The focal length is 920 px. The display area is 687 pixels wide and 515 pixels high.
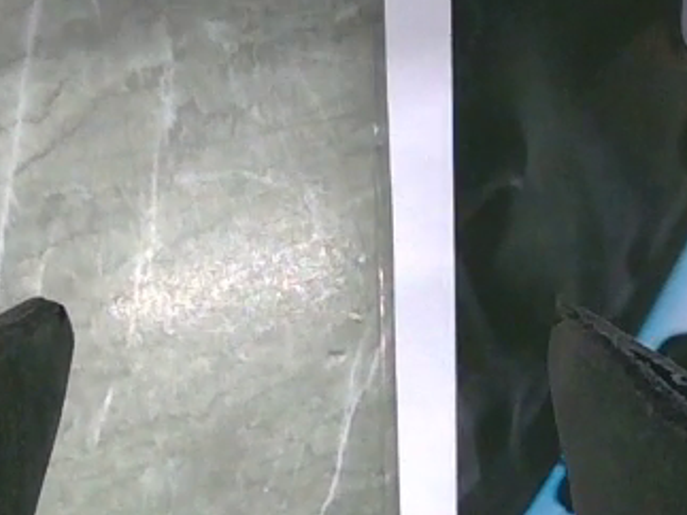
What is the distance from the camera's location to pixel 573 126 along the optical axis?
0.236 m

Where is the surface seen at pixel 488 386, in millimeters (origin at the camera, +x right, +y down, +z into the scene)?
(41, 36, 262)

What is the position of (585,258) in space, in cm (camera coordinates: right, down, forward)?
(6.6, 0.0, 25.0)

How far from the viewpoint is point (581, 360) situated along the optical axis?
13.0 centimetres

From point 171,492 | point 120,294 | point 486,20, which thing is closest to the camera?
point 486,20

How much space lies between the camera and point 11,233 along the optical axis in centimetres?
24.1

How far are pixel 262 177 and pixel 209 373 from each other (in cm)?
5.9

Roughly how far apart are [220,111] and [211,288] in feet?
0.160

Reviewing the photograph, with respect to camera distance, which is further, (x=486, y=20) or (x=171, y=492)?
(x=171, y=492)

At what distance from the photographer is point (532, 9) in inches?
8.83

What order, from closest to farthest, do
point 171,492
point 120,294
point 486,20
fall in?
point 486,20 → point 120,294 → point 171,492

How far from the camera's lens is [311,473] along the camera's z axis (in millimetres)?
274

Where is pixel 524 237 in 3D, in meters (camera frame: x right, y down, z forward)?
(0.048, -0.006, 0.246)

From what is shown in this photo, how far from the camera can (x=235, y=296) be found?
0.251 meters

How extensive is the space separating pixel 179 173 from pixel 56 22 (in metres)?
0.048

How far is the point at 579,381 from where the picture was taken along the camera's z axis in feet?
0.433

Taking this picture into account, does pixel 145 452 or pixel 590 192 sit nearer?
pixel 590 192

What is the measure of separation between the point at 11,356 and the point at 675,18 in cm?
18.0

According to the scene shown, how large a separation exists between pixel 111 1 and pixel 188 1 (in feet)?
0.061

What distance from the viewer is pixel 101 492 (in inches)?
10.71

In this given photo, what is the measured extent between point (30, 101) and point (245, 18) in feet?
0.190

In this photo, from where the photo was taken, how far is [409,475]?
27.3cm

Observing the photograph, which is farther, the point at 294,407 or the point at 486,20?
the point at 294,407
